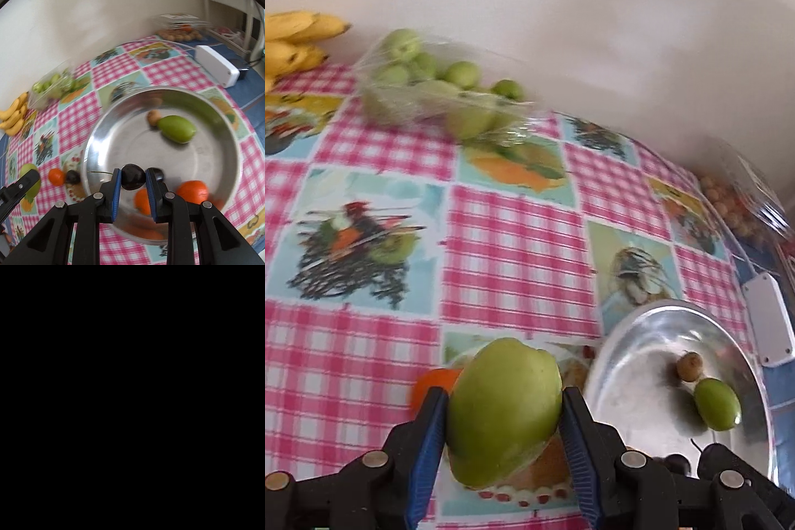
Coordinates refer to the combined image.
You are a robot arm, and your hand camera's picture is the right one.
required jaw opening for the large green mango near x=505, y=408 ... 3.7cm
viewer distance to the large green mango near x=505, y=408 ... 10.2cm
